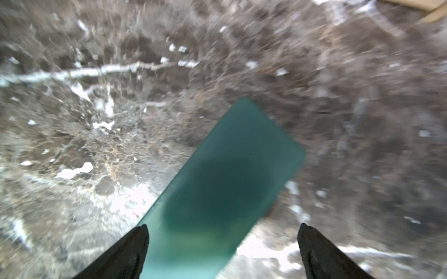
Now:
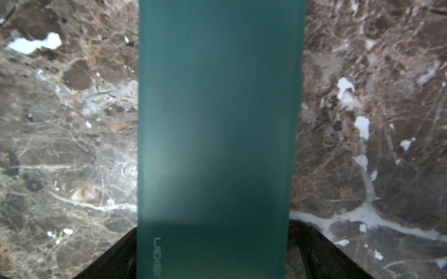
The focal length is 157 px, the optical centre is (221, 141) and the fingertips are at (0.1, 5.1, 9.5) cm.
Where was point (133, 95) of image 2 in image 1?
[142, 192]
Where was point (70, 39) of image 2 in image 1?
[98, 164]
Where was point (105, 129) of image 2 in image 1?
[125, 218]
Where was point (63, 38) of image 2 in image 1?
[94, 164]
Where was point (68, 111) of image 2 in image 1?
[100, 210]
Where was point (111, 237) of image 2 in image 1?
out of view
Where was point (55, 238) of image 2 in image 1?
out of view
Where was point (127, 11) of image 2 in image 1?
[134, 142]
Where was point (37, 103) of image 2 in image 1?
[78, 208]
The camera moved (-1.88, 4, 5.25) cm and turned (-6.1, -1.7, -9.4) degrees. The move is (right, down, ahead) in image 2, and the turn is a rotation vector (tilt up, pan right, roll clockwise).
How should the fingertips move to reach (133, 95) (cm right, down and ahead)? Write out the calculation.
In image 1: (142, 192)
Lens distortion: small, but non-square pixels can throw off triangulation
Estimated depth ~ 8.9 cm
Right of the camera = (x - centre x) * depth / focal length = (133 - 221) * 8.9 / 157 = -5.0 cm
Down from the camera = (y - centre y) * depth / focal length = (95 - 141) * 8.9 / 157 = -2.6 cm
Offset = (right, down, depth) - fingertips = (-5.0, -2.6, 8.9) - (0.1, 5.1, 9.5) = (-5.1, -7.7, -0.6) cm
Between the fingers? no
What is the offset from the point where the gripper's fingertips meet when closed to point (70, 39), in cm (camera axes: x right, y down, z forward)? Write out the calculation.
In image 1: (98, 164)
Lens distortion: small, but non-square pixels can throw off triangulation
Estimated depth ~ 8.7 cm
Right of the camera ~ -8.4 cm
Down from the camera ~ -5.3 cm
Offset = (right, down, depth) - fingertips = (-8.4, -5.3, 8.7) - (0.1, 5.1, 9.5) = (-8.5, -10.4, -0.8) cm
Between the fingers? no
